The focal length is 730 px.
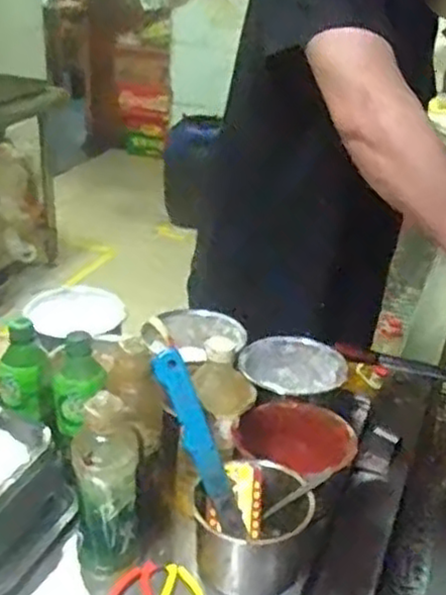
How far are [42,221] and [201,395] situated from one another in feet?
6.899

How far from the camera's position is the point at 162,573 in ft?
2.552

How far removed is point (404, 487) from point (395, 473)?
0.072 ft

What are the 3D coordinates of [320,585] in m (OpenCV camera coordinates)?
(0.111, 0.327, 0.809)

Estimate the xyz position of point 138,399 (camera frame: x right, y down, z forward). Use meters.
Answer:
(-0.091, 0.111, 0.787)

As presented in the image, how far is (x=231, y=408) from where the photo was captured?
833mm

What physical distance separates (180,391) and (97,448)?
12.0 cm

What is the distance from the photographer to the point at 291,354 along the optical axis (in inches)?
41.91

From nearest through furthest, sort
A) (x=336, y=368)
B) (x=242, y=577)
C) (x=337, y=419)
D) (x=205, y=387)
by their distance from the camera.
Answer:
(x=242, y=577) → (x=205, y=387) → (x=337, y=419) → (x=336, y=368)

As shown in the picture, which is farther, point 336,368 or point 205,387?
point 336,368

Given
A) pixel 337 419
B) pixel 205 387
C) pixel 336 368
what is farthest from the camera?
pixel 336 368

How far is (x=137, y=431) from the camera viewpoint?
0.774m

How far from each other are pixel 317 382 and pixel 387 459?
0.493ft

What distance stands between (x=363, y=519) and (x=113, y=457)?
358 millimetres

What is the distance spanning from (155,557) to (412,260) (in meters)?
1.682

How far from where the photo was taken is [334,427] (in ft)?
3.006

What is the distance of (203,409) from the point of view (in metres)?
0.791

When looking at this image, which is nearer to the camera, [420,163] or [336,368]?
[420,163]

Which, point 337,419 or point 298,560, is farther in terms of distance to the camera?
point 337,419

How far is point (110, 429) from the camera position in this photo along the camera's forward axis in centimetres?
71.8

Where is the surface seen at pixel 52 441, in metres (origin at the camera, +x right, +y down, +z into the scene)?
(-0.202, 0.172, 0.861)

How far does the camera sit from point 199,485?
804mm

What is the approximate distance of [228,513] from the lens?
0.784 m
